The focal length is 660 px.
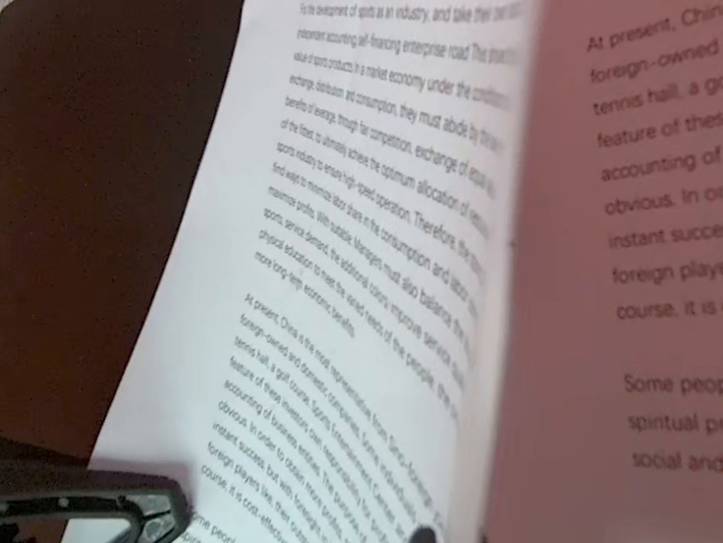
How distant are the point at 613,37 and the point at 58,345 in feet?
0.829

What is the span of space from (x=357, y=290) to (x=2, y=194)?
0.796 feet

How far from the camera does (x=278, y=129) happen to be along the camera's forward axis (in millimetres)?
201

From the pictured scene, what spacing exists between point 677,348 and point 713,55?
0.171 ft

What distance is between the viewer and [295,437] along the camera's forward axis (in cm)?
19.3

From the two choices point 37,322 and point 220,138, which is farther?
point 37,322

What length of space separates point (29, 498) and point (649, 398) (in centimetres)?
17.6

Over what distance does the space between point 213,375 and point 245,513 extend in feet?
0.129

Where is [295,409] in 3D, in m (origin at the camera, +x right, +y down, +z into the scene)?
(-0.017, 0.034, 0.193)

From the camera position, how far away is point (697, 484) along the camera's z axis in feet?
0.386

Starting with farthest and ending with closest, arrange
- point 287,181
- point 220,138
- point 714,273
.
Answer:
point 220,138
point 287,181
point 714,273

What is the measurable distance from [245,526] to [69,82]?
0.196 m

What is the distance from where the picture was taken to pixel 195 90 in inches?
9.18

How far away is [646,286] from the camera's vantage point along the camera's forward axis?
12.3 cm

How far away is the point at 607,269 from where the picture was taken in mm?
128

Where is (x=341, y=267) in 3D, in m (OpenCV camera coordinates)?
(-0.004, -0.002, 0.181)

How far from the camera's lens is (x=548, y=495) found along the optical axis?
13.8 centimetres

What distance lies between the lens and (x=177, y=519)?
0.218 meters

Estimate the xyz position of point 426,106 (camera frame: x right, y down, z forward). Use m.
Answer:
(0.017, -0.039, 0.160)

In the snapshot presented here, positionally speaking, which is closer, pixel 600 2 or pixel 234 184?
pixel 600 2

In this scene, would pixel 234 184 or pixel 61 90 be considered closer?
pixel 234 184

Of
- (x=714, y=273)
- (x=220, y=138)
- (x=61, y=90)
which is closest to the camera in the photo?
(x=714, y=273)

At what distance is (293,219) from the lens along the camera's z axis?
0.640 feet
